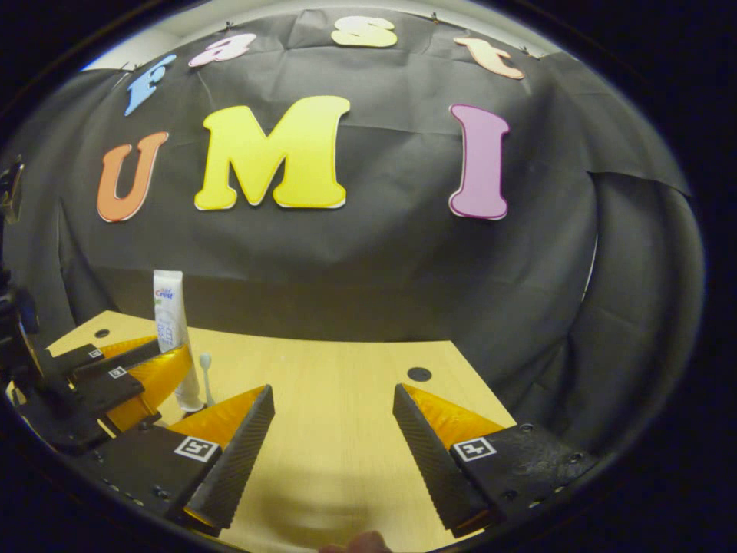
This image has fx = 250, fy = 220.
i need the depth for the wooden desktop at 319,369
Roughly 0.466 m

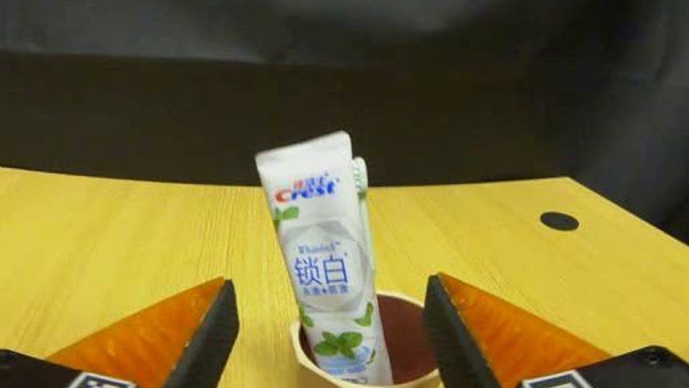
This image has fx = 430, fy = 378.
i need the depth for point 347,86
Roughly 0.488 m

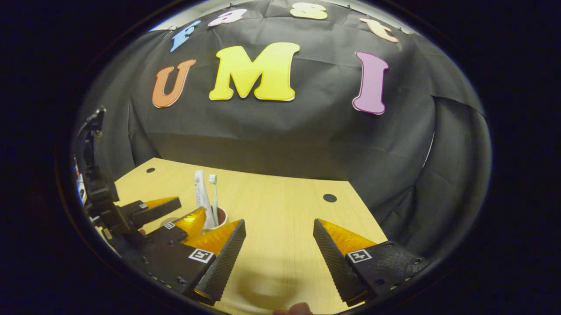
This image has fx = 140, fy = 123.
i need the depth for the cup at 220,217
Roughly 0.278 m

